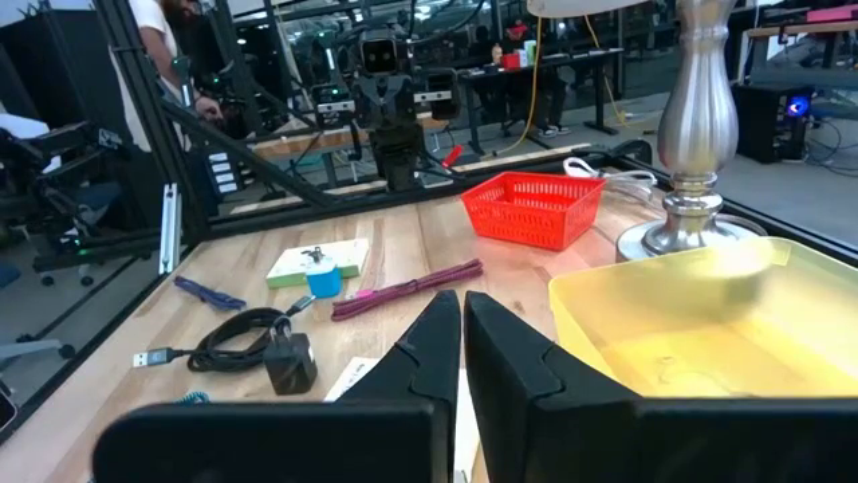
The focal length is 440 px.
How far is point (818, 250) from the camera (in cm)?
39.8
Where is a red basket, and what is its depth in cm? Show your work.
Pixel: (528, 208)
Endpoints: (466, 205), (594, 215)
Size in pixels = √((594 − 466)² + (215 − 205)²) = 128 px
True size ≈ 15.6 cm
Distance = focal length × true size ÷ size in pixels = 440 × 15.6 ÷ 128 = 53.6 cm
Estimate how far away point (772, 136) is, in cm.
285.4
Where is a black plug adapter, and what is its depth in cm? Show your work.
Pixel: (287, 356)
Endpoints: (281, 333), (298, 394)
Size in pixels = √((298 − 281)² + (394 − 333)²) = 63 px
True size ≈ 5.1 cm
Distance = focal length × true size ÷ size in pixels = 440 × 5.1 ÷ 63 = 35.6 cm
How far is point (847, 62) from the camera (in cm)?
289.3
